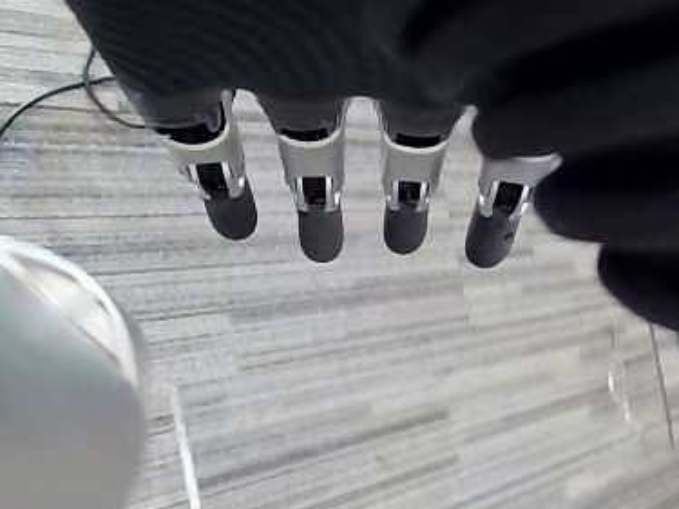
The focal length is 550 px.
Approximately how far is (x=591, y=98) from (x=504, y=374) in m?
0.76

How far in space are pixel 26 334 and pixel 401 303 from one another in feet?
1.99

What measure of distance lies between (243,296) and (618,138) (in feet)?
1.92

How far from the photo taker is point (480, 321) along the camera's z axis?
76.3cm

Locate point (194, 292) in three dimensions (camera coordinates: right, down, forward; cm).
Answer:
(-15.0, 4.2, 60.7)

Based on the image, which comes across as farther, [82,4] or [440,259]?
[440,259]

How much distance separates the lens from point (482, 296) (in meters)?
0.77

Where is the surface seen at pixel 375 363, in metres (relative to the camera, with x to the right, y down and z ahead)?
(0.045, 0.137, 0.679)

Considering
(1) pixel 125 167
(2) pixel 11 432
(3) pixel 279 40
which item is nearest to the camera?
(3) pixel 279 40

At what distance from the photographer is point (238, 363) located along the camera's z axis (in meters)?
0.61

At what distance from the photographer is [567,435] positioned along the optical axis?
31.08 inches

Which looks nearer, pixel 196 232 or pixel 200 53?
pixel 200 53

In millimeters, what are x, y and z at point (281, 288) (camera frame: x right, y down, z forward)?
(-65, 41, 648)

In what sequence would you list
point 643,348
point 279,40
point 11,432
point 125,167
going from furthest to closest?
point 643,348, point 125,167, point 11,432, point 279,40

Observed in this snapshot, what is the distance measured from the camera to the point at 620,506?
2.642 feet

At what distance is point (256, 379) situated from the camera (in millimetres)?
611

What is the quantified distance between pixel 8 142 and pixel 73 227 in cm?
9.1

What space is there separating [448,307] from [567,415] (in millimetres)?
276

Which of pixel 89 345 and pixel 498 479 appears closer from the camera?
pixel 89 345

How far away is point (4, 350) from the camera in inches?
4.76

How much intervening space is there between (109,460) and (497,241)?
0.12m

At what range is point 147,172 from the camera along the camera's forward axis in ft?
2.02

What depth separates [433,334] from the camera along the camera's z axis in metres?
0.72
